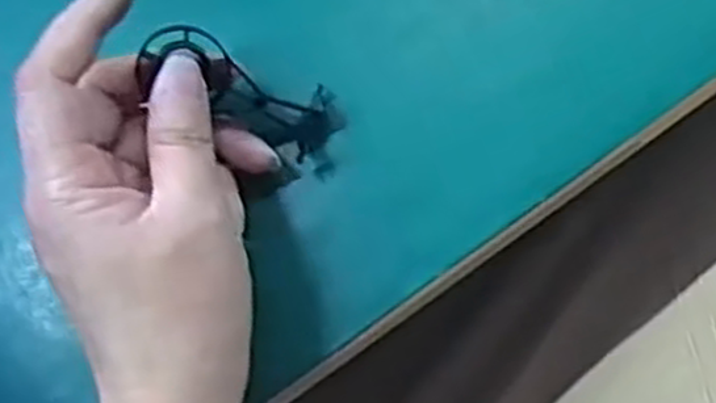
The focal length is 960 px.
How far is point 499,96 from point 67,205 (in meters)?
0.15

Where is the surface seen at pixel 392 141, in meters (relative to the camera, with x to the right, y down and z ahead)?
(0.013, -0.022, 0.352)

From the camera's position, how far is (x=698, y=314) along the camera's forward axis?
0.43 m

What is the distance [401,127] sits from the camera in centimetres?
35.3

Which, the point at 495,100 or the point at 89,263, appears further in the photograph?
the point at 495,100

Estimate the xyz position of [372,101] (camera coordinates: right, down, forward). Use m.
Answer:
(0.006, -0.036, 0.354)

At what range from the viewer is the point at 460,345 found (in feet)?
1.57

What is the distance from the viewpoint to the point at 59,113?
0.30m

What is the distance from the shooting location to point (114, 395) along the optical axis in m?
0.30

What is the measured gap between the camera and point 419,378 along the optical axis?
476mm

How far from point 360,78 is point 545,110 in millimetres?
69

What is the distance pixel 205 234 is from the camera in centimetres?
30.4

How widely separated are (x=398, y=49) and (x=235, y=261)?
0.338 feet

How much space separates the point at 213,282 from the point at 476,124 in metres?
0.11

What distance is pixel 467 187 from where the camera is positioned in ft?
1.14

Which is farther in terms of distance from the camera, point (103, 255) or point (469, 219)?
point (469, 219)

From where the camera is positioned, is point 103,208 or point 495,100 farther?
point 495,100

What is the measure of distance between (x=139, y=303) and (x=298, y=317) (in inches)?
2.68

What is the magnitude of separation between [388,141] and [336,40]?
0.04 metres

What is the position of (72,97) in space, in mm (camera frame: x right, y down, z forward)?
(-84, -31, 307)

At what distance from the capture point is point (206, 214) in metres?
0.31
